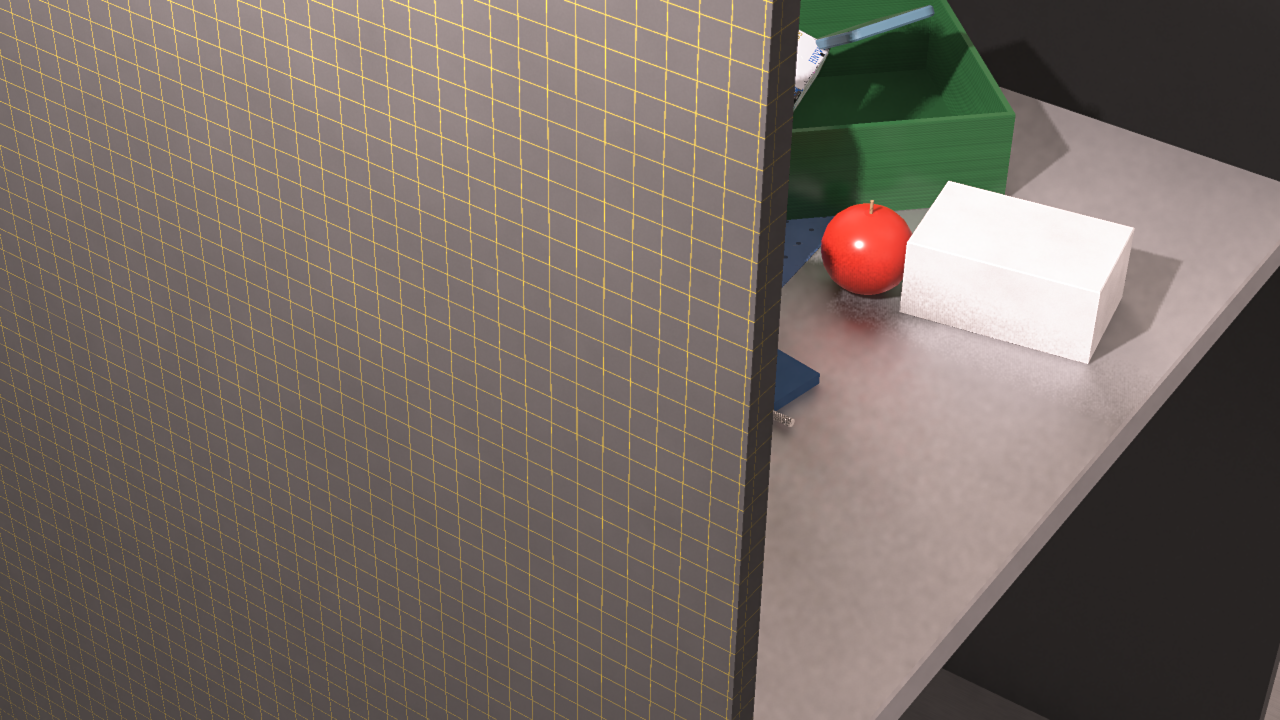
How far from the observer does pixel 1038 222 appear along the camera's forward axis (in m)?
1.515

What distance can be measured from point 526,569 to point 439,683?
0.417 ft

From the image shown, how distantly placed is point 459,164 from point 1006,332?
25.78 inches

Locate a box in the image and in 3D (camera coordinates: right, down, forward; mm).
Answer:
(1016, 271), at (251, -59, 1469)

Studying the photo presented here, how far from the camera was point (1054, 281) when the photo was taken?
1.460 m

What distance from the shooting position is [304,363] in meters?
1.075

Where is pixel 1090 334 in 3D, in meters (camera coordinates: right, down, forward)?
(0.301, -0.017, 1.471)

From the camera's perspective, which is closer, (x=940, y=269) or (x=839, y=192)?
(x=940, y=269)

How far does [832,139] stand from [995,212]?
0.444ft

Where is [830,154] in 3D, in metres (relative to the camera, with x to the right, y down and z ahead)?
(0.138, -0.148, 1.592)

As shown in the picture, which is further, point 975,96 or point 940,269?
point 975,96

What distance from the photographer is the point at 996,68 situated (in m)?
2.027

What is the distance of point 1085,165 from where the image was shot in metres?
1.687

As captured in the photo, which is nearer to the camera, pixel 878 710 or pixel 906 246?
pixel 878 710

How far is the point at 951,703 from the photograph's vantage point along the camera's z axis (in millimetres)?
2430

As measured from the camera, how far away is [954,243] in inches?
58.78

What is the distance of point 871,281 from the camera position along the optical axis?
59.69 inches

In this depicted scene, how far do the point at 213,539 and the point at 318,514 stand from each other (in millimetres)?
103
